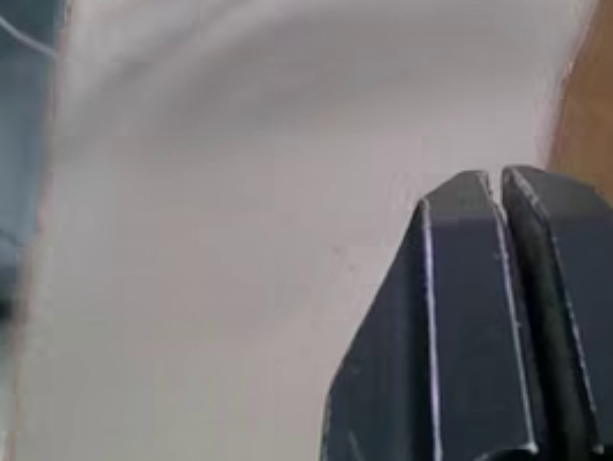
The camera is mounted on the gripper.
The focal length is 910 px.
Determine whether the spot at pixel (58, 130) is positioned farther from the camera than the spot at pixel (360, 365). Reply YES or NO.
Answer:
YES
Which is farther out, the spot at pixel (236, 17) or the spot at pixel (420, 270)?
Answer:
the spot at pixel (236, 17)
What distance separates the spot at pixel (365, 54) from the camera? (in centimeters)
Answer:
around 24.1 centimetres
How far off is the spot at pixel (256, 139) from whoever took this picture? (in centimeters)
Answer:
around 23.1 centimetres
